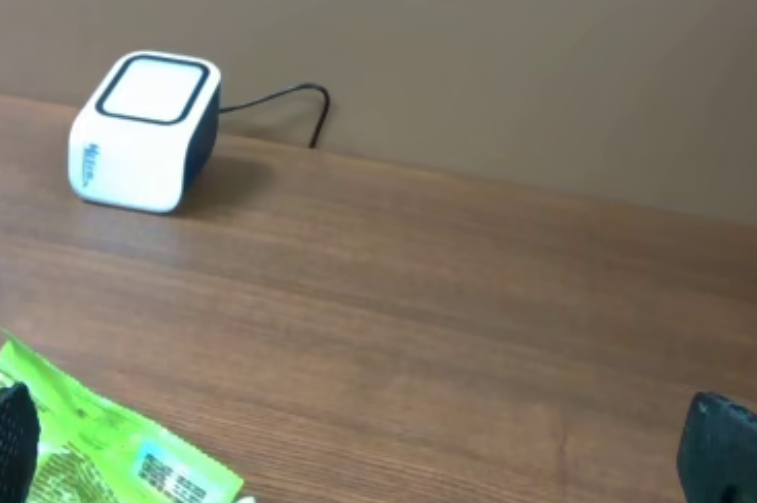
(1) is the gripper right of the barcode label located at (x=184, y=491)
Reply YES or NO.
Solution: YES
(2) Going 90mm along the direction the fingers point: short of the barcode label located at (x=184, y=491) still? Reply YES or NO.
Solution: YES
